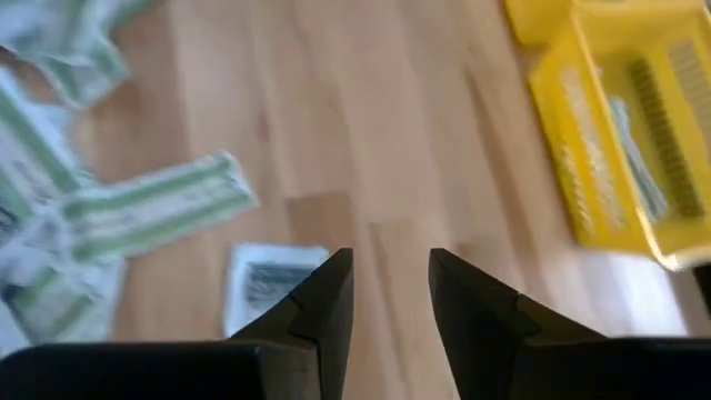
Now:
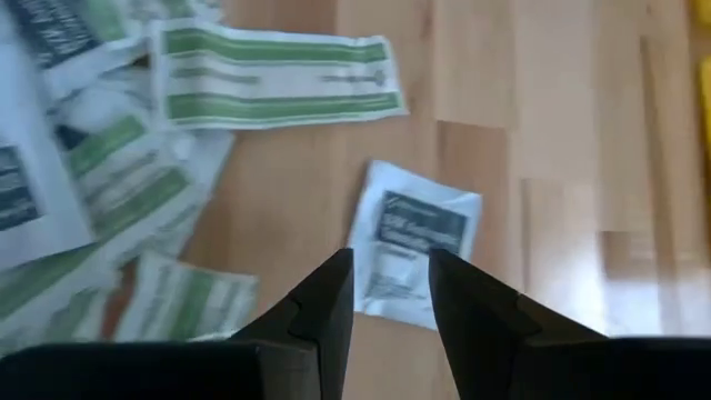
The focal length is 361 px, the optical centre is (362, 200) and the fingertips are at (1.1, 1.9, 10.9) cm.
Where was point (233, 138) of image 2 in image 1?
[126, 261]
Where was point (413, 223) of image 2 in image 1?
[275, 282]
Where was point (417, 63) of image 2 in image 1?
[261, 163]
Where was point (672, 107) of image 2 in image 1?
[509, 122]
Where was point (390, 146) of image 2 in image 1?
[248, 231]
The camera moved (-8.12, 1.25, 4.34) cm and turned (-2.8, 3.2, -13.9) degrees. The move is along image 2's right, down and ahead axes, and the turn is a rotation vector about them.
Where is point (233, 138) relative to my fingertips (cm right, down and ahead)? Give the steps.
Same point in image 1: (126, 261)
Lens distortion: small
With the camera's turn undone = (126, 261) rotated by (2.8, -3.2, 13.9) degrees = (91, 182)
Shift in x = 91 - 233 = -142 px
Pixels from centre = 91 - 362 = -271 px
Depth = (focal length * move right - pixels from centre * move ahead) / shift = (361 * (-8.12) - (-271) * 4.34) / (-142) = (-2931.32 - (-1176.14)) / (-142) = -1755.18 / (-142) = 12.4 cm
Right of the camera = (x - centre x) * depth / focal length = (233 - 362) * 12.4 / 361 = -4.4 cm
Down from the camera = (y - centre y) * depth / focal length = (138 - 200) * 12.4 / 361 = -2.1 cm
Offset = (right, down, depth) - fingertips = (-4.4, -2.1, 12.4) - (1.1, 1.9, 10.9) = (-5.5, -4.0, 1.5) cm
Is that point where the fingertips would close? no
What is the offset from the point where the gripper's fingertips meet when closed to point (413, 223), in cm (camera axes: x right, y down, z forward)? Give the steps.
Same point in image 1: (275, 282)
Lens distortion: small
With the camera's turn undone = (275, 282) rotated by (2.8, -3.2, 13.9) degrees = (239, 239)
Shift in x = 239 - 413 = -174 px
Pixels from centre = 239 - 362 = -123 px
Depth = (focal length * move right - pixels from centre * move ahead) / shift = (361 * (-8.12) - (-123) * 4.34) / (-174) = (-2931.32 - (-533.82)) / (-174) = -2397.5 / (-174) = 13.8 cm
Right of the camera = (x - centre x) * depth / focal length = (413 - 362) * 13.8 / 361 = 1.9 cm
Down from the camera = (y - centre y) * depth / focal length = (223 - 200) * 13.8 / 361 = 0.9 cm
Offset = (right, down, depth) - fingertips = (1.9, 0.9, 13.8) - (1.1, 1.9, 10.9) = (0.8, -1.0, 2.9) cm
Is that point where the fingertips would close? no
